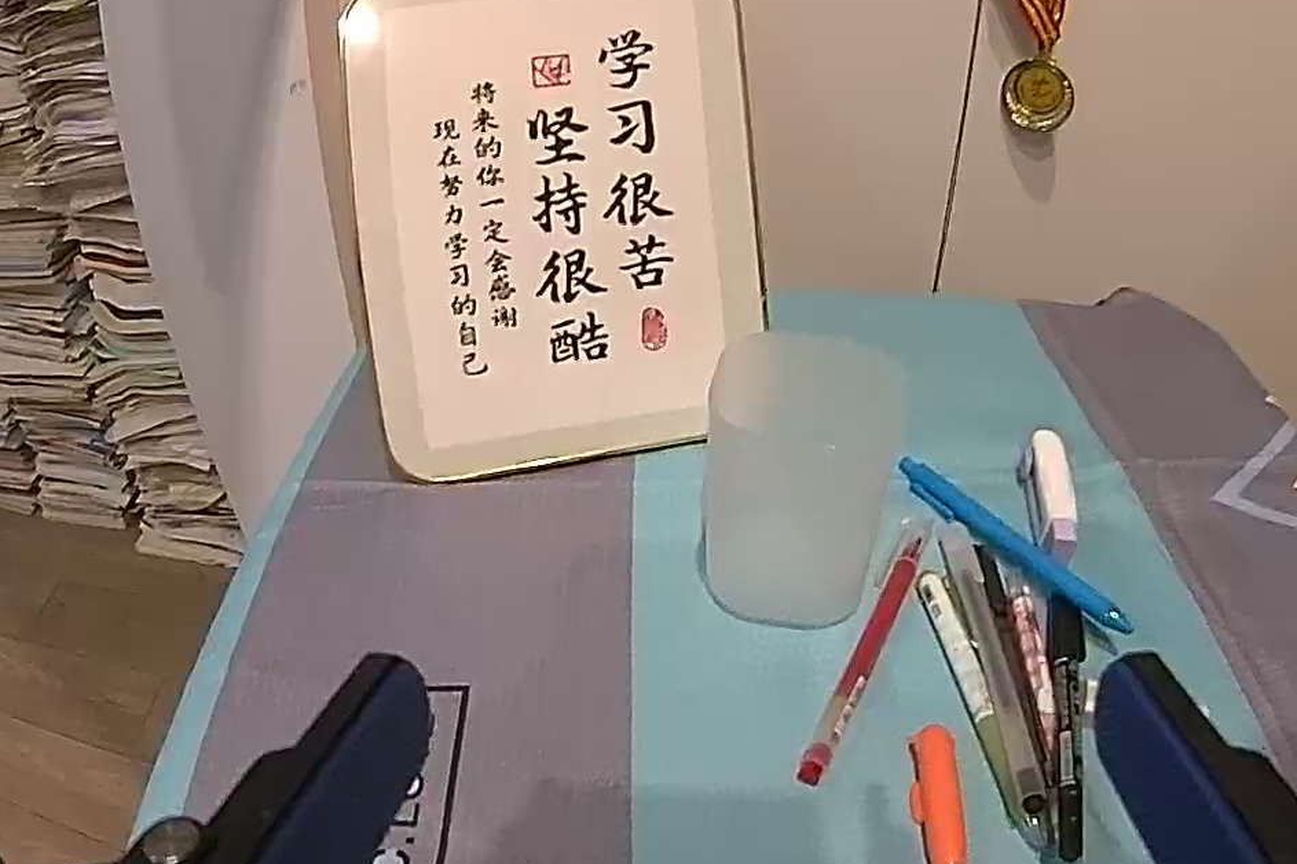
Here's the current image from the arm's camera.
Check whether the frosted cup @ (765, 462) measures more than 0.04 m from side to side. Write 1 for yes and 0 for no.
1

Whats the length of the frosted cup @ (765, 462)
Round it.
around 11 cm

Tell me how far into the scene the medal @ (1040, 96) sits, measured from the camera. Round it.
Around 64 cm.

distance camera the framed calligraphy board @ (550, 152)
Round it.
It's about 36 cm away.

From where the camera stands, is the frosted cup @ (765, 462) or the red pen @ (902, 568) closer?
Going with the frosted cup.

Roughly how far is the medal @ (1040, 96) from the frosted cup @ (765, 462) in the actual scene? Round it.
Estimated: 52 cm.

